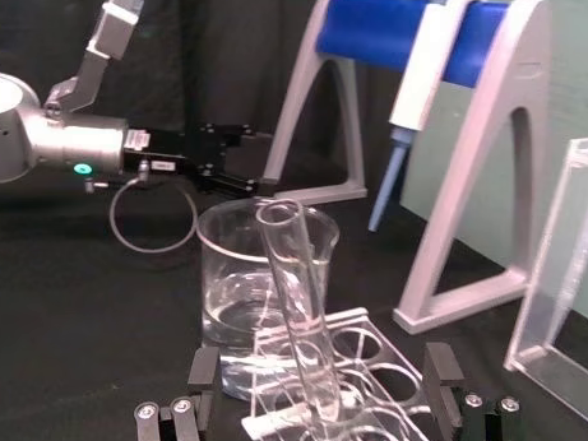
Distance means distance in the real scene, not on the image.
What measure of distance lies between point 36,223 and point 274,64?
1.817 ft

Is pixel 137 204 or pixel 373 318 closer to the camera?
pixel 373 318

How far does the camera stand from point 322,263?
32.5cm

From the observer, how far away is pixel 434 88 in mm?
417

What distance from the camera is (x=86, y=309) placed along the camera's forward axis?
44.0 centimetres

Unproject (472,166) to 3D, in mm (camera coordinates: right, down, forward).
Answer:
(138, -42, 389)

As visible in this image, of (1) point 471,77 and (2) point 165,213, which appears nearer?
(1) point 471,77

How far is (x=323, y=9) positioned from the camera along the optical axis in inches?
23.02

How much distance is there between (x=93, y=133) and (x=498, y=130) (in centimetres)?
35.3

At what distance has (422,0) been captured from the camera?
0.459 metres

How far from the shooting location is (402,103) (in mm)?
424

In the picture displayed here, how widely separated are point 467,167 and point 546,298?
0.378ft

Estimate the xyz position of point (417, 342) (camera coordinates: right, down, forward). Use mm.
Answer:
(104, 102, 430)

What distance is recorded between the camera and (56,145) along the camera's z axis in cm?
45.1

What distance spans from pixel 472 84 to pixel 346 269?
0.236m

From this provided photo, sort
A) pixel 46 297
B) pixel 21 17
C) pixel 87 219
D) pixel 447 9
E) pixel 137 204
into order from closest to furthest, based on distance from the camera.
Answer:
pixel 447 9
pixel 46 297
pixel 87 219
pixel 137 204
pixel 21 17

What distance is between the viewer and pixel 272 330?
1.074ft
